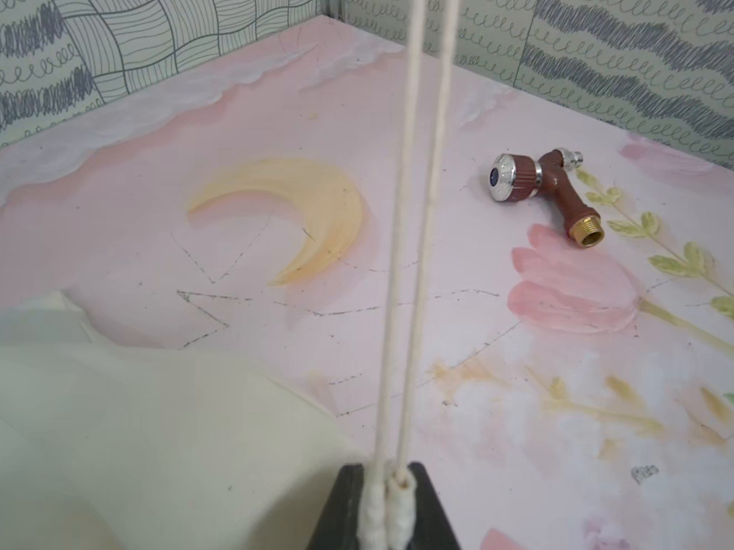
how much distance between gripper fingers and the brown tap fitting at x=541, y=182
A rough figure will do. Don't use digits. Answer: thirty centimetres
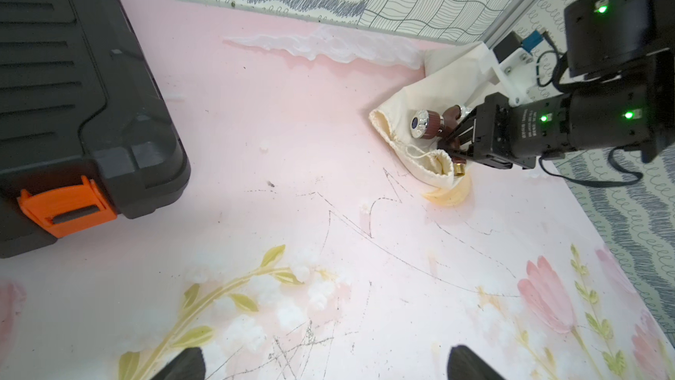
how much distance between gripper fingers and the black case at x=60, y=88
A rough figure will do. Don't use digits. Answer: twenty-two centimetres
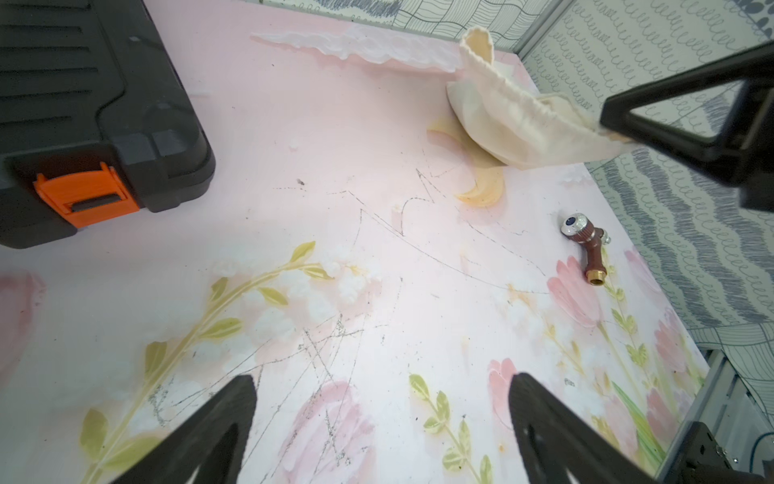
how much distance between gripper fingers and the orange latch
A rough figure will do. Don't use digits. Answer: twenty-one centimetres
